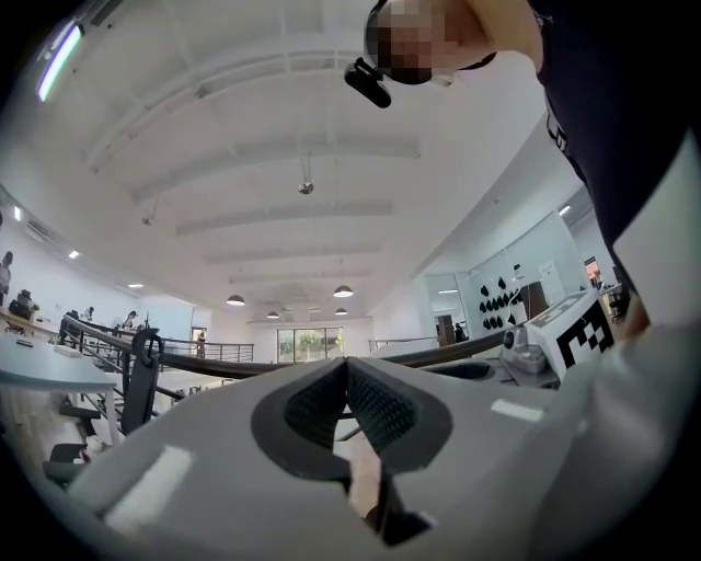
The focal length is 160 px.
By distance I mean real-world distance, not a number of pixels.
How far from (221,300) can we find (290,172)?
17.469 ft

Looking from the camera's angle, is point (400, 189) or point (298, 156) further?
point (400, 189)

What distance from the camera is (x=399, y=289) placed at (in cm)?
461.0

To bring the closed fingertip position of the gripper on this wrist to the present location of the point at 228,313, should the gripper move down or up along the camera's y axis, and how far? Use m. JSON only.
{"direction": "down", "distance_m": 1.390}

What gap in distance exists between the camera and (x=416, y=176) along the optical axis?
8.269 feet

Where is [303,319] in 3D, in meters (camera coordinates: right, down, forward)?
(-1.953, 1.792, 7.139)

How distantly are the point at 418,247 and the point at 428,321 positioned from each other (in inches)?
70.74

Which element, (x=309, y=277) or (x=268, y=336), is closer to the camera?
(x=309, y=277)

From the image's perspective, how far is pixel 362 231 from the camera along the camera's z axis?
438.6cm

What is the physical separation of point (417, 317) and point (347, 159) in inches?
138.04

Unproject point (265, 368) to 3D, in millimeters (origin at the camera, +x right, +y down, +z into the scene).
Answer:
(-367, 401, 645)

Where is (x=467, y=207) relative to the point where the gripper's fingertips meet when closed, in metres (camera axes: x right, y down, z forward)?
(1.336, -0.862, 1.437)

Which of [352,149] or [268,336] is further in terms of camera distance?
[268,336]

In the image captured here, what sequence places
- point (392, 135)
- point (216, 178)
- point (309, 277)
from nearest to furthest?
1. point (392, 135)
2. point (216, 178)
3. point (309, 277)

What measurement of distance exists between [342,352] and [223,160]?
7.45m

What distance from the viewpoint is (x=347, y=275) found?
627.4 centimetres

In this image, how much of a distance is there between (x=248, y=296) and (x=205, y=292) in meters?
1.94

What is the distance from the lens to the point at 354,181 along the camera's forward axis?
2.91 metres

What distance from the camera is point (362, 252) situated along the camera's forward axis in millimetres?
5009

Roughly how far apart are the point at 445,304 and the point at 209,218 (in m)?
6.33

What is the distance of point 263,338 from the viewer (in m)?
6.80

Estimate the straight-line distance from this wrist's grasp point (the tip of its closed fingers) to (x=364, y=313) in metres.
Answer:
7.70

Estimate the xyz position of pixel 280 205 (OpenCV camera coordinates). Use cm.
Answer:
(-145.9, -161.6, 330.6)

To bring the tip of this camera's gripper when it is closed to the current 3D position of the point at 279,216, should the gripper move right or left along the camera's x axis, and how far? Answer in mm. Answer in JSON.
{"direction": "left", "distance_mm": 1549}

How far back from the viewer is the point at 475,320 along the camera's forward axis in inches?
144.08

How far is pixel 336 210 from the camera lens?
3597mm

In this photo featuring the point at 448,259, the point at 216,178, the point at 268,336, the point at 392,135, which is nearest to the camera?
the point at 392,135
